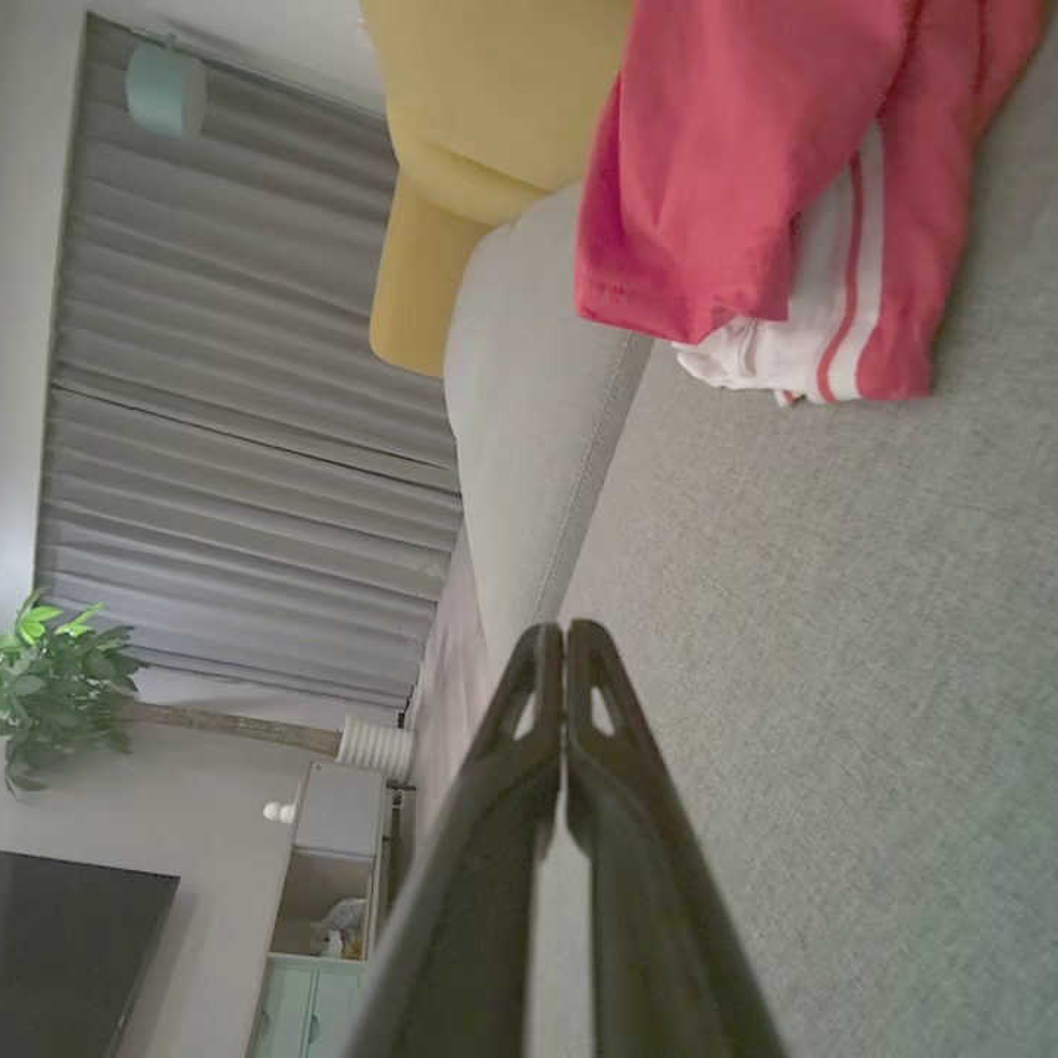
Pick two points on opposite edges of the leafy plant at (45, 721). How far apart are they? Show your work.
True size: about 71.5 cm
Edges: (34, 789), (63, 623)
Size in pixels = sqrt((63 - 34)^2 + (789 - 623)^2) = 169 px
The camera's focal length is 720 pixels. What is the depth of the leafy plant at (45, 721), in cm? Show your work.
Distance = focal length * true size / size in pixels = 720 * 71.5 / 169 = 304.6 cm
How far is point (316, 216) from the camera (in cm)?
324.2
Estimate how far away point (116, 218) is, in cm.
313.0
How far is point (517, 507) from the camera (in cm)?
72.4
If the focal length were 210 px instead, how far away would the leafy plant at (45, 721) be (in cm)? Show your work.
Distance = focal length * true size / size in pixels = 210 * 71.5 / 169 = 88.8 cm
